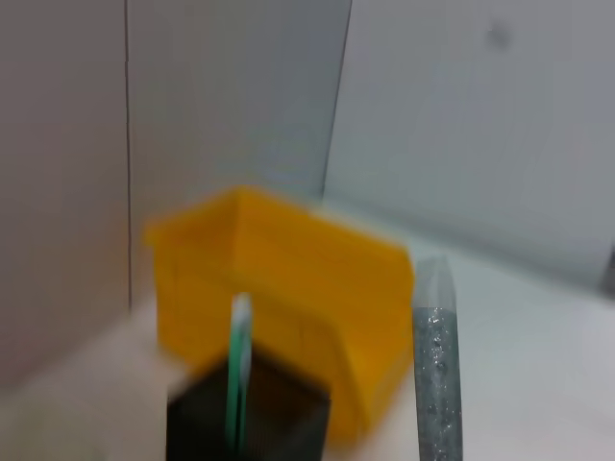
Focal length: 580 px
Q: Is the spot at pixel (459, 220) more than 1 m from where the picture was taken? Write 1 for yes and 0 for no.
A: 0
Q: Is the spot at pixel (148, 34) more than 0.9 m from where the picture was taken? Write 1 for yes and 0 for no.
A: 0
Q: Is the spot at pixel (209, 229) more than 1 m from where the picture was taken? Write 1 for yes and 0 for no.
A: 0
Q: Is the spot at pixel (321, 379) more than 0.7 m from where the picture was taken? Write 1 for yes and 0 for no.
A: 0
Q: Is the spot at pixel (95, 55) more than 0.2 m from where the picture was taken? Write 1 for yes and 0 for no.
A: 1
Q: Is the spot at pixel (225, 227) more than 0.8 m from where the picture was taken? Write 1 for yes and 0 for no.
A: 0
